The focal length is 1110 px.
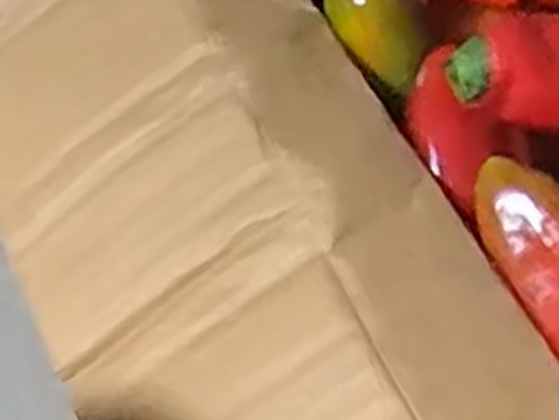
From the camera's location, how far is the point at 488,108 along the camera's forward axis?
11.78 inches

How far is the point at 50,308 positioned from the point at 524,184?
0.457 feet

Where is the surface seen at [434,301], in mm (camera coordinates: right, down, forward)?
(38, 22, 281)

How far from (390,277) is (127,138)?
0.308 feet

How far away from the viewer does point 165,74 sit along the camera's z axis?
0.33 meters

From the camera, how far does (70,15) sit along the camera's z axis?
13.83 inches

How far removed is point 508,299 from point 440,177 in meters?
0.04

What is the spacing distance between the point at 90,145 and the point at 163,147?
0.094 ft

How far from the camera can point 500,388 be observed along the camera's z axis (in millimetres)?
268

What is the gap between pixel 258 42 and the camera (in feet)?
1.06

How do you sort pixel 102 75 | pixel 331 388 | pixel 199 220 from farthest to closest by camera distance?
1. pixel 102 75
2. pixel 199 220
3. pixel 331 388

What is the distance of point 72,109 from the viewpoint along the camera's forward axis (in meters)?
0.34

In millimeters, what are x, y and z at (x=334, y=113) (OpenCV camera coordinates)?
(15, -27, 313)

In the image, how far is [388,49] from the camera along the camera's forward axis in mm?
341

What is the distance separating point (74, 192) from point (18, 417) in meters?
0.75

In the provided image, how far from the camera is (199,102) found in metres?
0.32

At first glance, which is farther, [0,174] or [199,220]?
[0,174]

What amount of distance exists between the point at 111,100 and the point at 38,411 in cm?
75.0

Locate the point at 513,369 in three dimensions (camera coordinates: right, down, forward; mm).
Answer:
(55, 37, 270)

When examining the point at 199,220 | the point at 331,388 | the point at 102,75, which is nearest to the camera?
the point at 331,388

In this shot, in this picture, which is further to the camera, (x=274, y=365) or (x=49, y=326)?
(x=49, y=326)

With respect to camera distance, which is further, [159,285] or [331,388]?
[159,285]

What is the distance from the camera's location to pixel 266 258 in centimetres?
29.7
